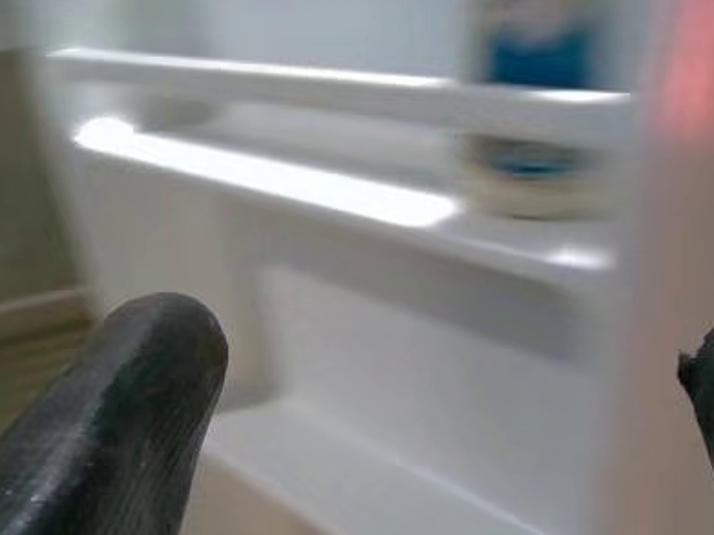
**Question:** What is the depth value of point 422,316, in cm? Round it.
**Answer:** 35cm

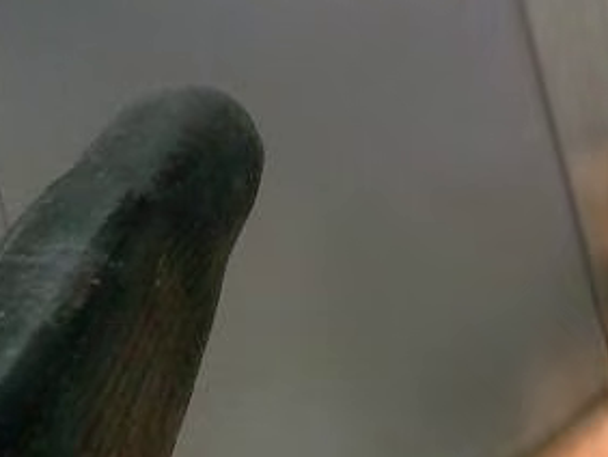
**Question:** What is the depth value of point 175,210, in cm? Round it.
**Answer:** 8cm

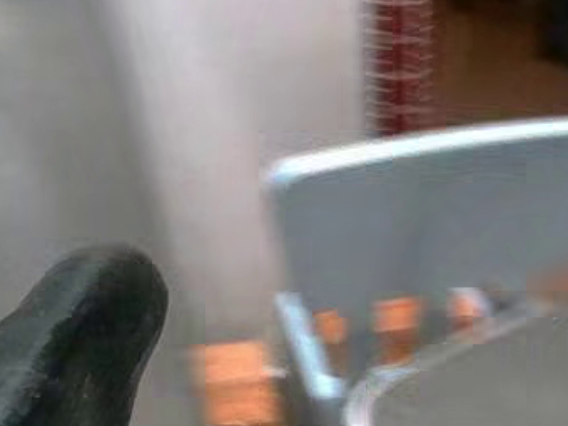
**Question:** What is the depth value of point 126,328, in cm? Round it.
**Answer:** 9cm

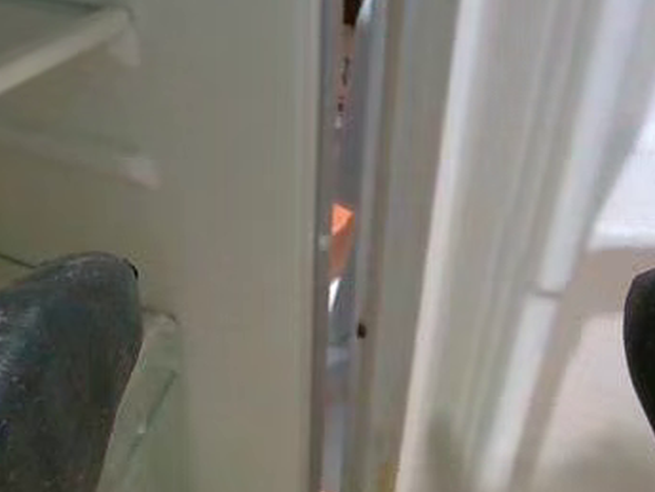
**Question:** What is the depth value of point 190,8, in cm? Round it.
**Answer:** 33cm

